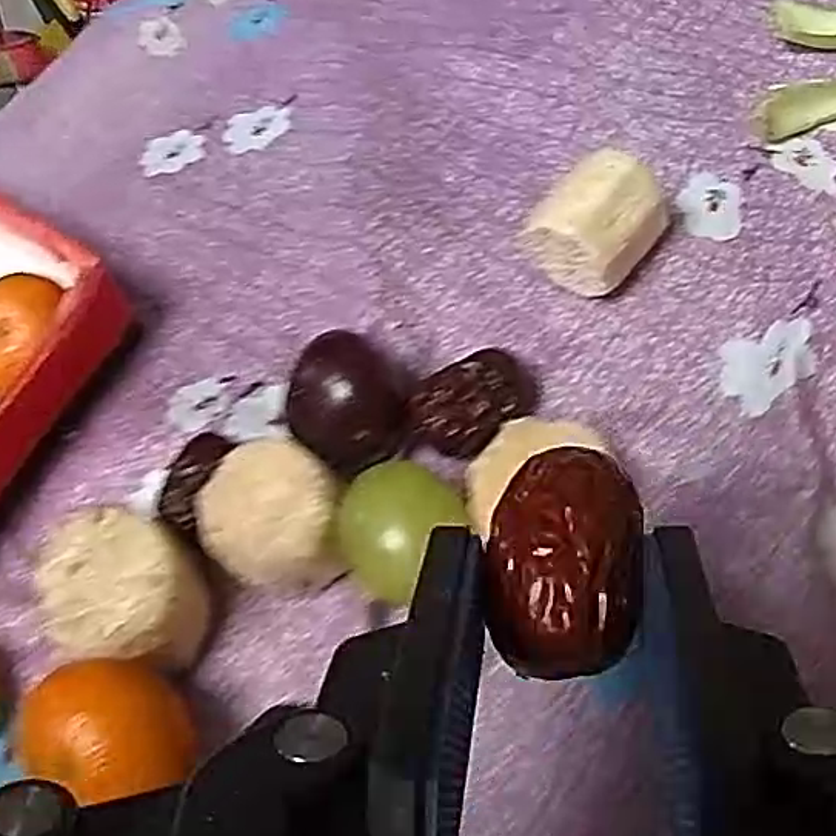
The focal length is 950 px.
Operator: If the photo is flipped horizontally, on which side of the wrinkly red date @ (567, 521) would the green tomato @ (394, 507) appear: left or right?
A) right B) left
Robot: A)
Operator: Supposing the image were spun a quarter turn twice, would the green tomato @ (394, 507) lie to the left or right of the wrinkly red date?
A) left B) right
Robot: B)
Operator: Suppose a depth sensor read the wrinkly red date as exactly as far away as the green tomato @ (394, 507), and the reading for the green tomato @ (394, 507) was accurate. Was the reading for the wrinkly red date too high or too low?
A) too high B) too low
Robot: A)
